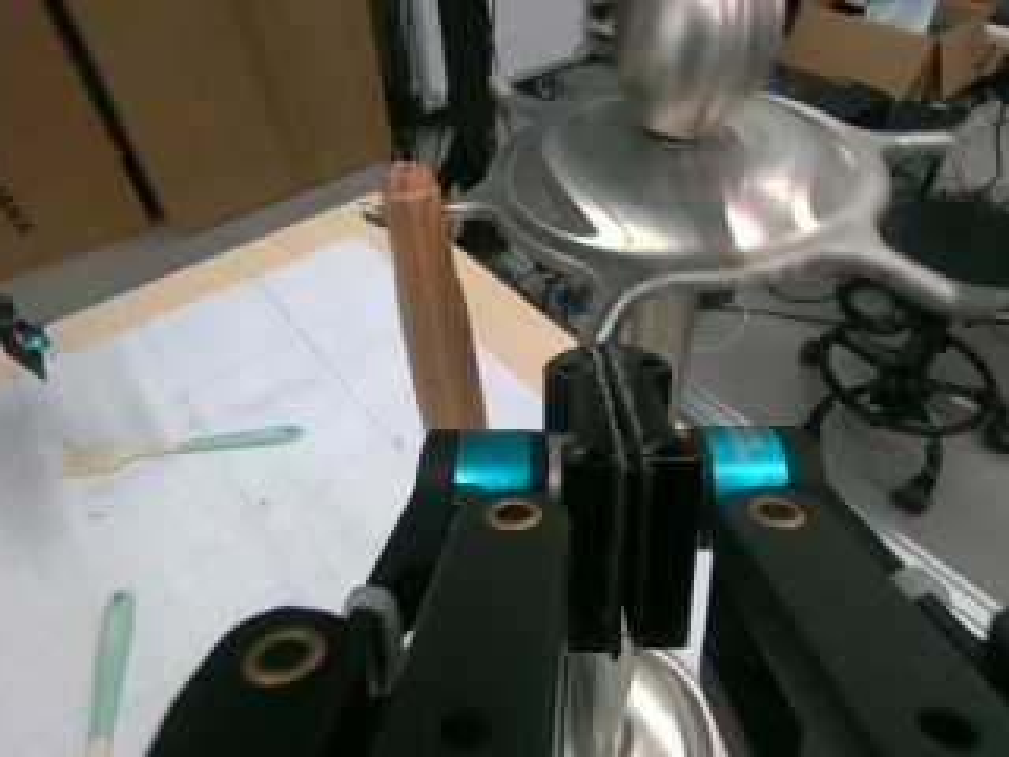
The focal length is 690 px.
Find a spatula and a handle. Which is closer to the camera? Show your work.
Spatula: at (99, 455), depth ≈ 59.8 cm
Handle: at (433, 316), depth ≈ 15.6 cm
Compare the depths: 15.6 < 59.8
Answer: handle
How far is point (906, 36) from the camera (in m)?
2.10
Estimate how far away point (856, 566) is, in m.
0.06
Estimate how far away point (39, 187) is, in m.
1.76
